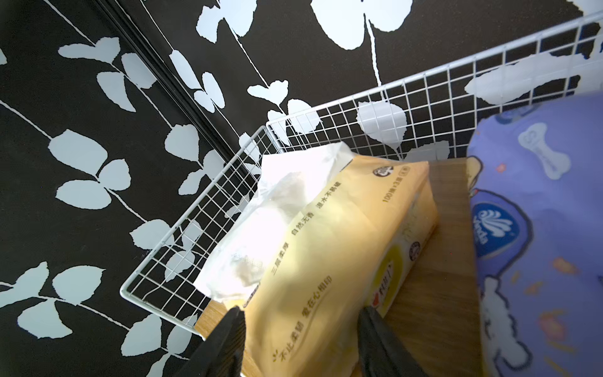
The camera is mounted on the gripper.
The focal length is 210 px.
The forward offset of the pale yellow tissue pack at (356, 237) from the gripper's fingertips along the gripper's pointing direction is 0.018 meters.
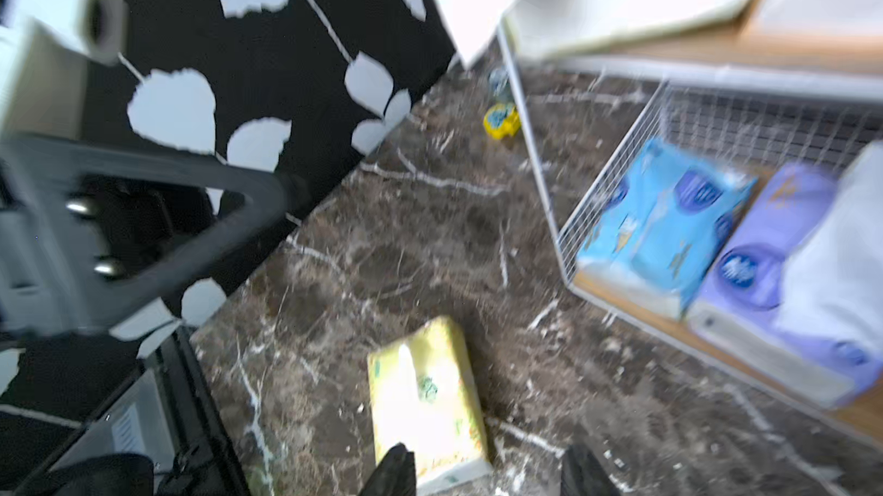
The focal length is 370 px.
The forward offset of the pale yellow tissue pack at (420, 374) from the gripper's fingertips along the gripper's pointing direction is 0.177 meters.
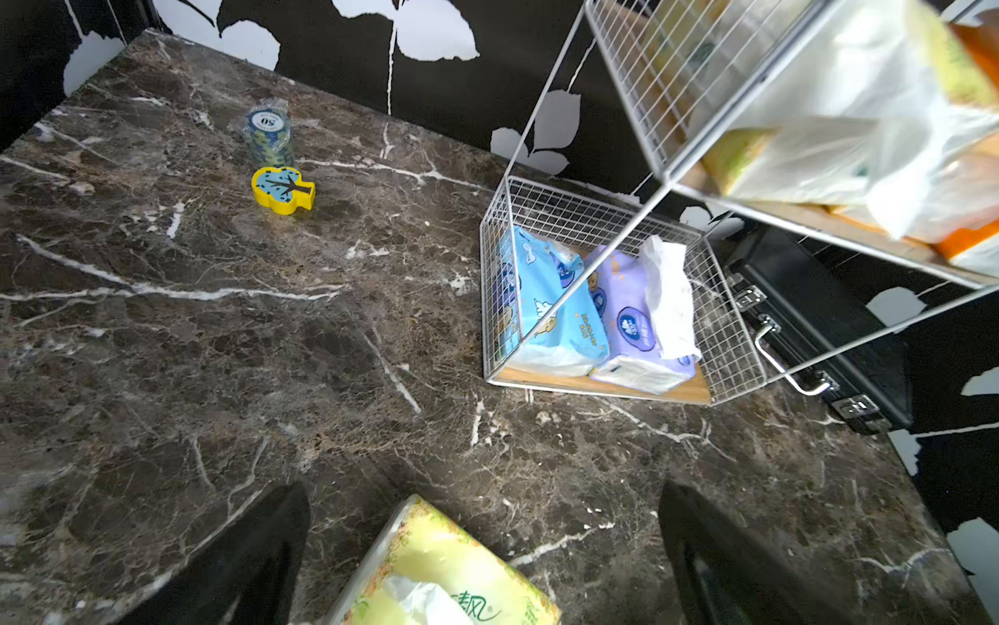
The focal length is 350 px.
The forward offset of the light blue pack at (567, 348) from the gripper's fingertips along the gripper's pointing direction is 0.200 meters.
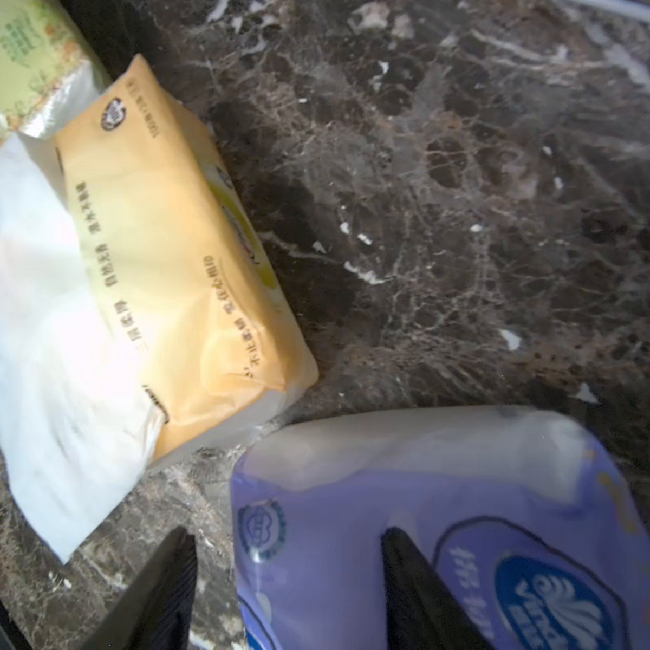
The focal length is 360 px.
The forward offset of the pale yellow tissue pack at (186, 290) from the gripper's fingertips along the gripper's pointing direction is 0.040 meters.
